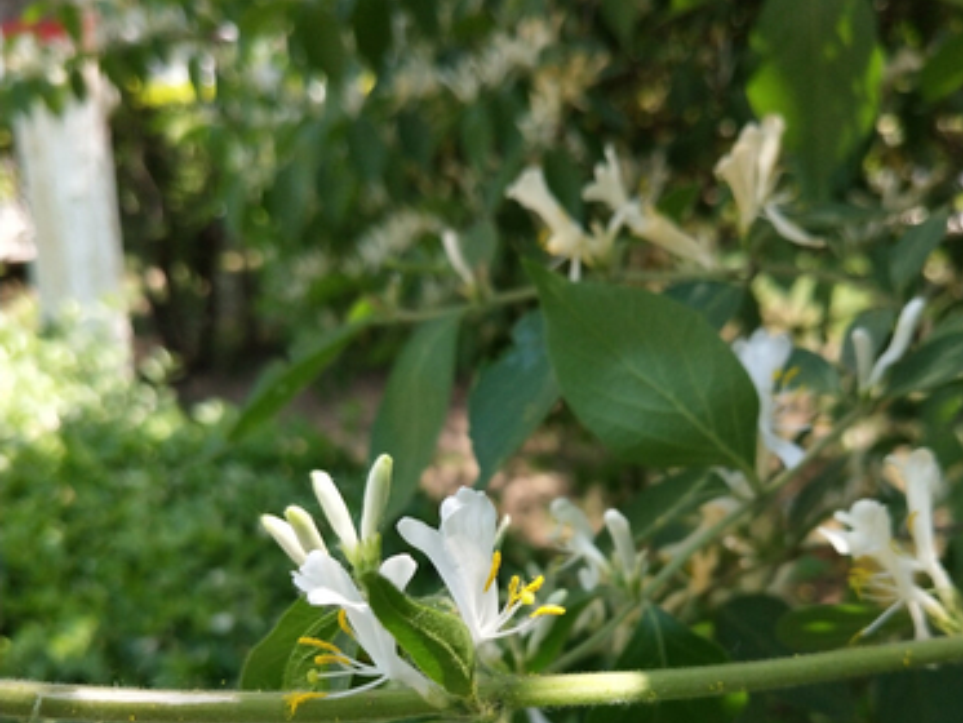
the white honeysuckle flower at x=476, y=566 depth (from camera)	23.2 centimetres
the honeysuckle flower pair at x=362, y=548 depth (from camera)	23.1 centimetres
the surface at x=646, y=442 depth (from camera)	29.5 centimetres
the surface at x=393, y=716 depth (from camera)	22.5 centimetres
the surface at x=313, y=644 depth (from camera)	23.8 centimetres
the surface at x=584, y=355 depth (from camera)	28.9 centimetres
